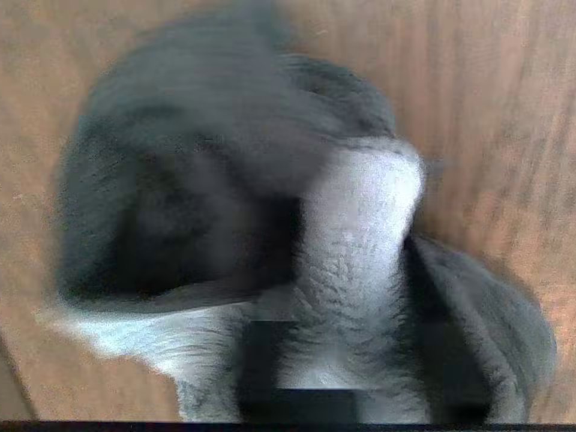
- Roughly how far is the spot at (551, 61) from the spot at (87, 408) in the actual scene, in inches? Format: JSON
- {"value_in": 9.3}
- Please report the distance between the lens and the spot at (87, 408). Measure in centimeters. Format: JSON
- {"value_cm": 19.7}
